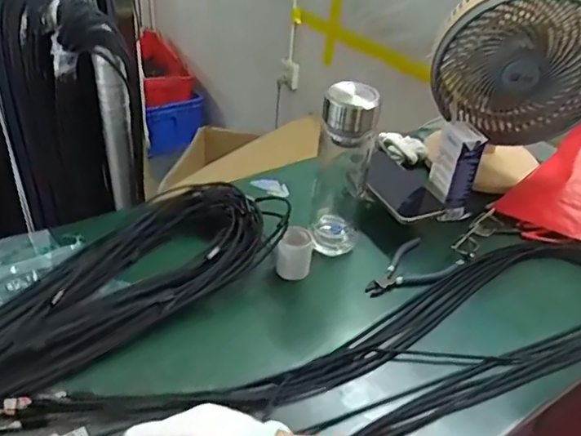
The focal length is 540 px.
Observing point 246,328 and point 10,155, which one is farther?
point 10,155

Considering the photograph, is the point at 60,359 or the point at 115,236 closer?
the point at 60,359

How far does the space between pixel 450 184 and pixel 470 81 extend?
0.471 ft

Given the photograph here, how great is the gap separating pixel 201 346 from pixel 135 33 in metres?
0.74

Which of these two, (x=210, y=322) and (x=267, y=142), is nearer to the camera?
(x=210, y=322)

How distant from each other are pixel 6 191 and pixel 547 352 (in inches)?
30.04

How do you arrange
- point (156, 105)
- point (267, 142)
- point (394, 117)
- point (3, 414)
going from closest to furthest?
point (3, 414)
point (394, 117)
point (267, 142)
point (156, 105)

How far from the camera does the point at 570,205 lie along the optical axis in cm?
76.5

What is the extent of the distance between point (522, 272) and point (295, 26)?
4.251 ft

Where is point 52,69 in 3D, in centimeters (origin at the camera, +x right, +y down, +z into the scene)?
(-27.7, -17.2, 63.1)

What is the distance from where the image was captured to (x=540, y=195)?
30.37 inches

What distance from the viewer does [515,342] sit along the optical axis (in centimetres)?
67.7

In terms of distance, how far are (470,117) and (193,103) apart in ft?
5.27

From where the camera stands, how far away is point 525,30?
66.3cm

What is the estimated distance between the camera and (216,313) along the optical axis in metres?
0.62

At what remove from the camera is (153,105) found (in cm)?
226.2

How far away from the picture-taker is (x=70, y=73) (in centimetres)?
63.6

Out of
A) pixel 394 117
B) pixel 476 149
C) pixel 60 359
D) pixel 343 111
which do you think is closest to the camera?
pixel 60 359

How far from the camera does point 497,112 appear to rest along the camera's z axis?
78.0 cm

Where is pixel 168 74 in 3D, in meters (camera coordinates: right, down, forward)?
(-0.507, -0.595, 2.251)

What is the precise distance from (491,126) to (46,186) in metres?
0.66

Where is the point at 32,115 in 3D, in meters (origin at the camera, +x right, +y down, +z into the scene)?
(-0.329, -0.130, 0.689)

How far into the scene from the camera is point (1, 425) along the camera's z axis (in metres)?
0.47
